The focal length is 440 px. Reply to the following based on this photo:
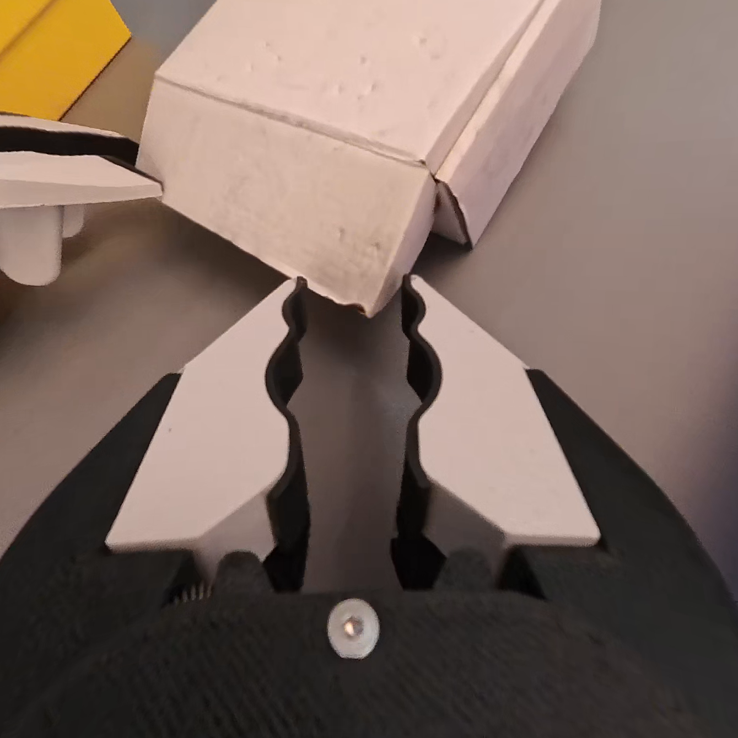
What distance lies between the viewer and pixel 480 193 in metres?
0.155

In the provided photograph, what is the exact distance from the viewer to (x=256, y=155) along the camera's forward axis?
0.159 meters

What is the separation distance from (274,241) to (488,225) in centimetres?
9.2

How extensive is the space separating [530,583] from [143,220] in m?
0.266

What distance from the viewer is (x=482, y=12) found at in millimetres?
135

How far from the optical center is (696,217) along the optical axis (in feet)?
0.539

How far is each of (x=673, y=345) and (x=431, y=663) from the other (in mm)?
148

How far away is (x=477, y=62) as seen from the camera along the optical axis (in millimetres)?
132

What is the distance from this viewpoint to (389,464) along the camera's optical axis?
0.169 meters

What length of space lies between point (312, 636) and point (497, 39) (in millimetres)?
164

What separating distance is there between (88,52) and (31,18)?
0.133 ft

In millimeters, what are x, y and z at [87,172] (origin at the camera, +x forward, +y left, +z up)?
(173, 117, 83)

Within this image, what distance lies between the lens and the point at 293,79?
15.3 centimetres

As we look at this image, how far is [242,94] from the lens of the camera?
158mm

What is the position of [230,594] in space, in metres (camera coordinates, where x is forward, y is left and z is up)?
(0.060, 0.018, -0.028)

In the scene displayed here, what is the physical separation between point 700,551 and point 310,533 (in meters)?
0.127

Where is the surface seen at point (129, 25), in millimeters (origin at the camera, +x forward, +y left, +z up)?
(329, 197, 283)

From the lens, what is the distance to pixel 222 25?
6.91 inches
